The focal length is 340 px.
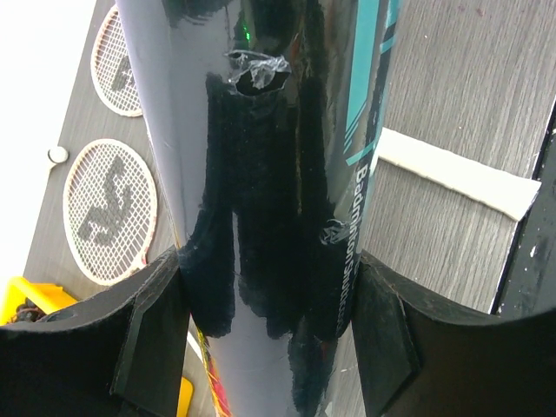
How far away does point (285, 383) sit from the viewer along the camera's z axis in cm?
12.3

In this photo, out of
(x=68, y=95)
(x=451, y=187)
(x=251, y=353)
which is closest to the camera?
(x=251, y=353)

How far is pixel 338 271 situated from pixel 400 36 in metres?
0.294

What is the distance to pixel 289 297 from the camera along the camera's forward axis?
0.102 metres

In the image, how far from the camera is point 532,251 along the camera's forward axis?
24.7 cm

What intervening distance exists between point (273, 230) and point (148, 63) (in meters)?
0.049

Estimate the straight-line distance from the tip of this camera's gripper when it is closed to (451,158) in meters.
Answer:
0.190

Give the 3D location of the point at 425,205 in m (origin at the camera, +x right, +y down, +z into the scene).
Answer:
(0.124, -0.004, 0.288)

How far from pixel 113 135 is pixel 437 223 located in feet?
1.572

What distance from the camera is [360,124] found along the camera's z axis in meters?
0.083

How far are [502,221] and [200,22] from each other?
27.2 cm

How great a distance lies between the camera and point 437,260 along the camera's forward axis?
279 millimetres

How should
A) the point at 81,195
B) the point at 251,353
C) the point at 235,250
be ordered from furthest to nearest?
the point at 81,195
the point at 251,353
the point at 235,250

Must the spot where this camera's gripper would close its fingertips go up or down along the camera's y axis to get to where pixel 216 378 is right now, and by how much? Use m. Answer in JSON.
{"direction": "down", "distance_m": 0.047}

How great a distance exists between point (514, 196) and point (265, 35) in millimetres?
243

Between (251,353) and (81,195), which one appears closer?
(251,353)

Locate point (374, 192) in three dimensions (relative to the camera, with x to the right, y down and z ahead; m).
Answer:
(0.087, -0.017, 0.311)

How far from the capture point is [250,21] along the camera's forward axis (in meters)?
0.063

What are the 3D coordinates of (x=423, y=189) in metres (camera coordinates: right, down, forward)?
(0.123, -0.018, 0.290)

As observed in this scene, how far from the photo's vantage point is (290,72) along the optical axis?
69 millimetres

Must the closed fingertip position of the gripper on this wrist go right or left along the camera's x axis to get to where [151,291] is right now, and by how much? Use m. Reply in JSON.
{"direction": "left", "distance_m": 0.032}

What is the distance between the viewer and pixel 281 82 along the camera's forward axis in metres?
0.070

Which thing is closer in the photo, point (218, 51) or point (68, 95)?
point (218, 51)

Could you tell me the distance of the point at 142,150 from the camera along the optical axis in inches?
19.16

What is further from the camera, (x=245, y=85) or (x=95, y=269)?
(x=95, y=269)

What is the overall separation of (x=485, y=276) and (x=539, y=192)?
0.242ft

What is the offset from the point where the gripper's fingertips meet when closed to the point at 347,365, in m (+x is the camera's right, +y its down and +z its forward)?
(0.065, 0.121, 0.157)
